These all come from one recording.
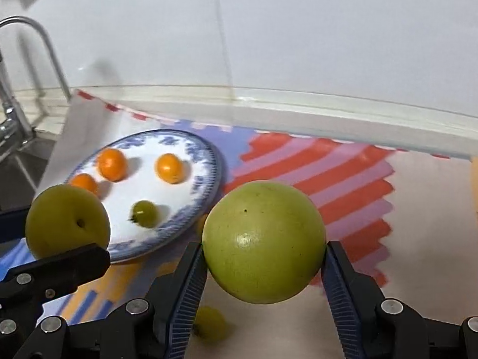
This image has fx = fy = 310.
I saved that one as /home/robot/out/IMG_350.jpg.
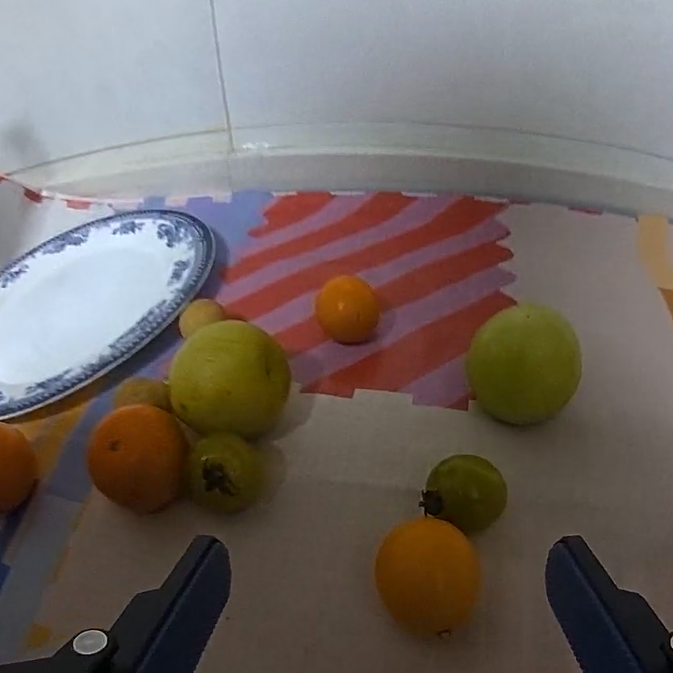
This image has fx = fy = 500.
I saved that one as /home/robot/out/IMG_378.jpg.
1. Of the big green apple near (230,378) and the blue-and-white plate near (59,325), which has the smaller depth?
The big green apple is the nearer one.
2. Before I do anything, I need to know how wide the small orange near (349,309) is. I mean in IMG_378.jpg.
Just about 0.034 m.
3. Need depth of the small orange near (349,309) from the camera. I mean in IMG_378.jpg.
0.229 m.
